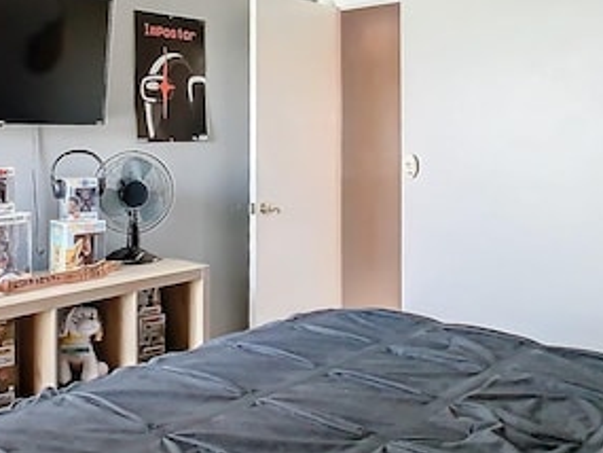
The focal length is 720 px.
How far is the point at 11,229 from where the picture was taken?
2.45 meters

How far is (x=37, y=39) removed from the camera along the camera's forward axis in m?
2.58

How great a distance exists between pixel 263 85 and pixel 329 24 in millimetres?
718

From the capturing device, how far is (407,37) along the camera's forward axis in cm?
324

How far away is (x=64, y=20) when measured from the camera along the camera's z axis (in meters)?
2.67

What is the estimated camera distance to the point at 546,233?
2958mm

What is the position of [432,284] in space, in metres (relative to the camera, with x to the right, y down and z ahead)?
(0.56, 0.24, 3.27)

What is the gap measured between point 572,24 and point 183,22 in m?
1.71

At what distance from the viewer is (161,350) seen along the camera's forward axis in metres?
2.98

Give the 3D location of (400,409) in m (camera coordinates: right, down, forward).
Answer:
(0.18, 0.35, 1.46)

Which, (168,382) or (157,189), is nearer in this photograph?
(168,382)

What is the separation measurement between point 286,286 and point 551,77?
5.33 feet

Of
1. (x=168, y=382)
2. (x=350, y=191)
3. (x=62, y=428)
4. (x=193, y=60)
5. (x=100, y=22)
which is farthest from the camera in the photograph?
(x=350, y=191)

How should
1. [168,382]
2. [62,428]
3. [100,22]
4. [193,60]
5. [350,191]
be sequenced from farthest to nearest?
[350,191] > [193,60] > [100,22] > [168,382] > [62,428]

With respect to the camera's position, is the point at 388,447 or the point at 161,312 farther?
the point at 161,312

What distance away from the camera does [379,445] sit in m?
1.29

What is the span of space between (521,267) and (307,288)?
124cm

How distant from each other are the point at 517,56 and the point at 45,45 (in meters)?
1.88

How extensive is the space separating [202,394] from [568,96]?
2.03 m

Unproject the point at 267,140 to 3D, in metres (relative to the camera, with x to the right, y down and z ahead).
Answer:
(-0.18, -0.43, 3.57)

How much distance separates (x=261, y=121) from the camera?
3.52 m

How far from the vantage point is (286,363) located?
1.70 meters

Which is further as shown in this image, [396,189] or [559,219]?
[396,189]
